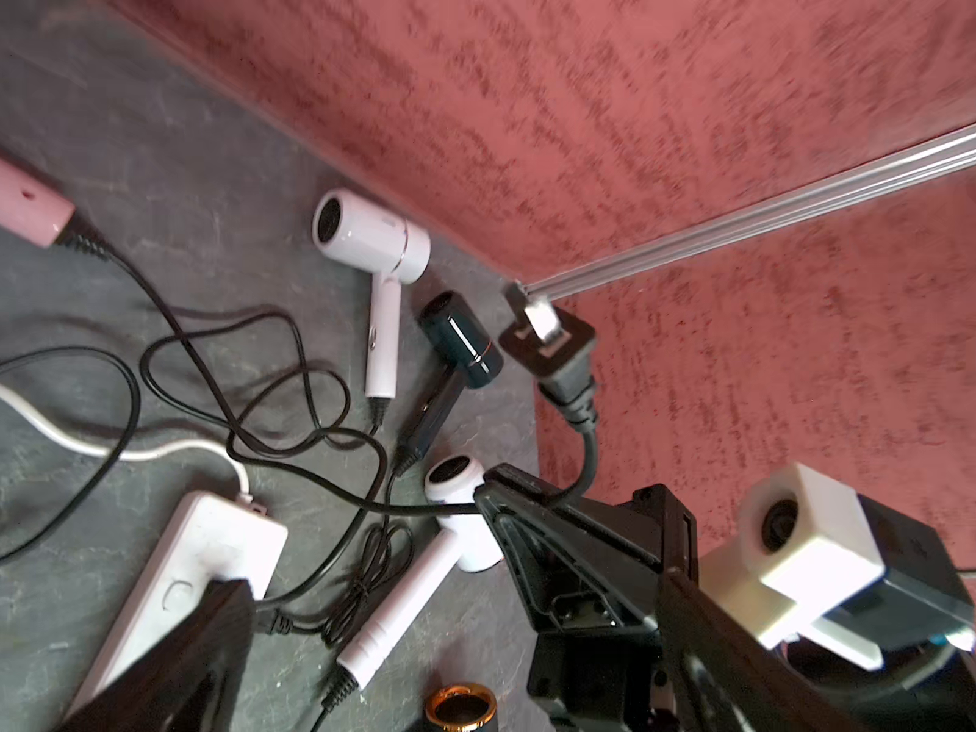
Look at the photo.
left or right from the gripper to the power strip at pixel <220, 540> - Left
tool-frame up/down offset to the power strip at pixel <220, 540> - 15 cm down
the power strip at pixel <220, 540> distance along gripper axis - 15 cm
